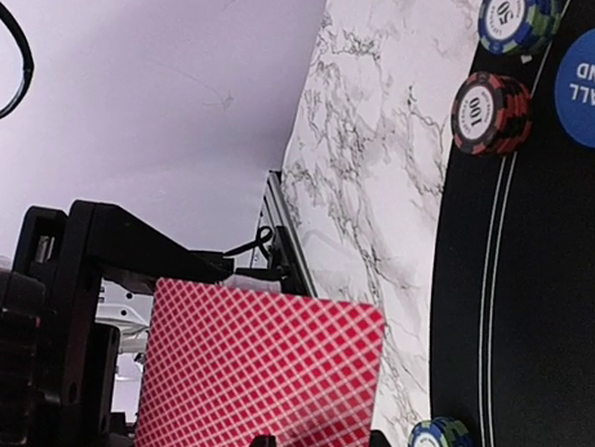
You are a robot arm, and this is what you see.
Q: For this image, determine the depth of the point at (378,343). Reply in plain English.
A: From the viewpoint of this photo, the point at (378,343) is 3.2 inches away.
Q: Depth of the point at (360,399) from the viewer? Reply in plain English.
A: Relative to the camera, the point at (360,399) sits at a depth of 3.2 inches.
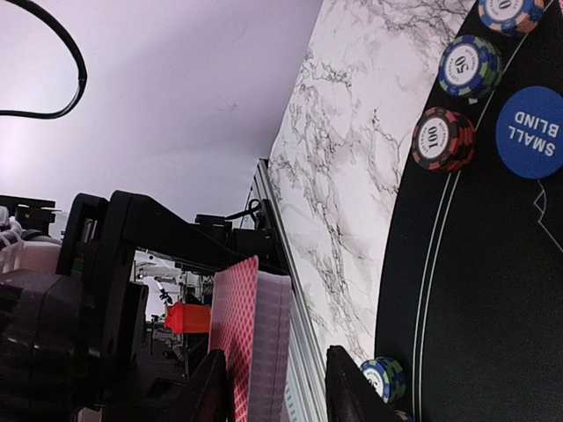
Q: For this image, determine the depth of the point at (358,309). Reply in plain English.
A: From the viewpoint of this photo, the point at (358,309) is 9.9 inches away.
Q: Depth of the point at (471,213) from the viewer? Reply in plain English.
A: Relative to the camera, the point at (471,213) sits at a depth of 6.0 inches.
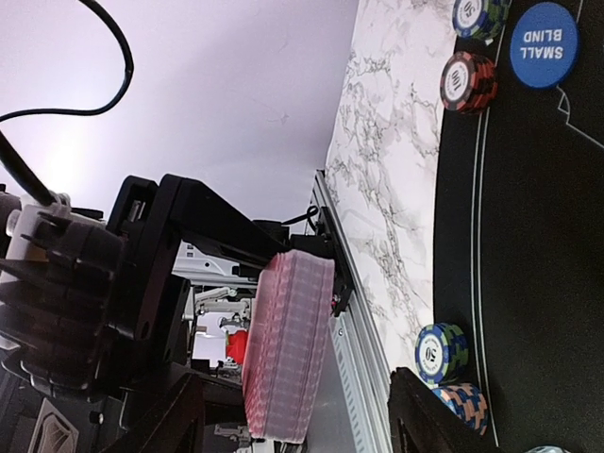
Q: For this image, determine the depth of the point at (229,253). Reply in plain English.
A: From the viewpoint of this photo, the point at (229,253) is 5.3 inches away.
Q: Depth of the point at (575,227) from the viewer? Reply in plain English.
A: Relative to the camera, the point at (575,227) sits at a depth of 4.2 inches.
